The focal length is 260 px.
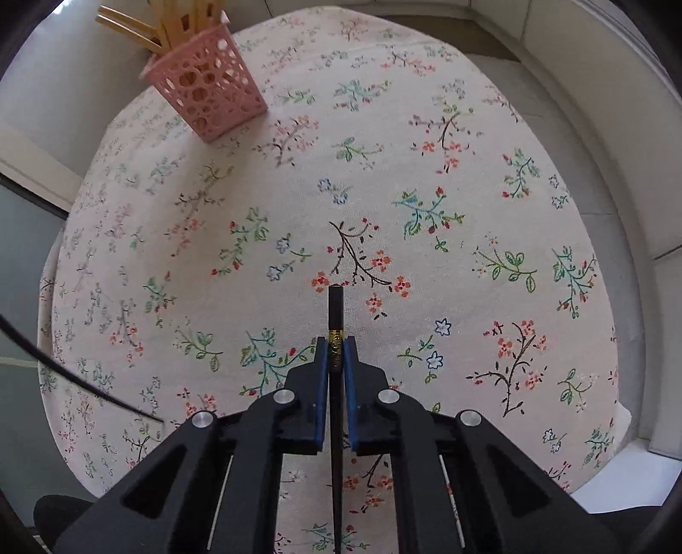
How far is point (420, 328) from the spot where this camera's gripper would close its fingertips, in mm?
45

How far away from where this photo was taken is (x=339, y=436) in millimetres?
120

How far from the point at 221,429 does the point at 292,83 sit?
0.903ft

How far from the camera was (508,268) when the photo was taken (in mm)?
131

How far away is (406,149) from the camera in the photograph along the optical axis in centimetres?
16.1

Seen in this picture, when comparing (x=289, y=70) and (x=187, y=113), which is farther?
(x=289, y=70)

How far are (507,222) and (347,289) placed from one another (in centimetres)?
11.0

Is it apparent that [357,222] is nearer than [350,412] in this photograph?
No

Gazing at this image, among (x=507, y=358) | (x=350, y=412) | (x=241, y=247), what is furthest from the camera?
(x=241, y=247)

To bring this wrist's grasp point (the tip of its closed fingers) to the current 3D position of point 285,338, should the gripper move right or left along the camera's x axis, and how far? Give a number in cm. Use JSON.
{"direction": "left", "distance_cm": 3.0}

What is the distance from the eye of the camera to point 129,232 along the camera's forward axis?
196 millimetres

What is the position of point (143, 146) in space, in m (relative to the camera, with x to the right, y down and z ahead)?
(-0.244, -0.171, 0.232)

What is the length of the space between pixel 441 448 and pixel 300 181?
16.8 cm

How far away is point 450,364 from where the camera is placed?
12.7 centimetres

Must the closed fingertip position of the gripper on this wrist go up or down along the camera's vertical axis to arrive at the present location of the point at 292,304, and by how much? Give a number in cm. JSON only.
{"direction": "up", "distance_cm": 2.3}

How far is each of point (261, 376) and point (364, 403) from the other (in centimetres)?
8.5

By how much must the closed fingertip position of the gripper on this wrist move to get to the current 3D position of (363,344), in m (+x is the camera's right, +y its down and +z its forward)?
(0.014, -0.003, 0.008)

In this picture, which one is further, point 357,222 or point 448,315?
point 357,222

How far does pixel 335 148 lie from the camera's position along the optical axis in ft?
0.56

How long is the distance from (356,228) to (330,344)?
7.1cm

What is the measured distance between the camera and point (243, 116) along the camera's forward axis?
19.0cm

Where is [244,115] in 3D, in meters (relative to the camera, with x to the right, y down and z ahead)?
(-0.082, -0.148, 0.190)

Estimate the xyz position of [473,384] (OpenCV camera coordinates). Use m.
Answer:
(0.075, 0.056, 0.121)

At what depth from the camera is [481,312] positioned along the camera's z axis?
0.13 meters

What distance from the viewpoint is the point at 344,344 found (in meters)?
0.12

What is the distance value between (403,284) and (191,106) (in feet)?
0.70

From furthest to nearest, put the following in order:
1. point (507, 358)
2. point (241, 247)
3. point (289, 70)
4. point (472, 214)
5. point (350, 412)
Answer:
point (289, 70) → point (241, 247) → point (472, 214) → point (507, 358) → point (350, 412)
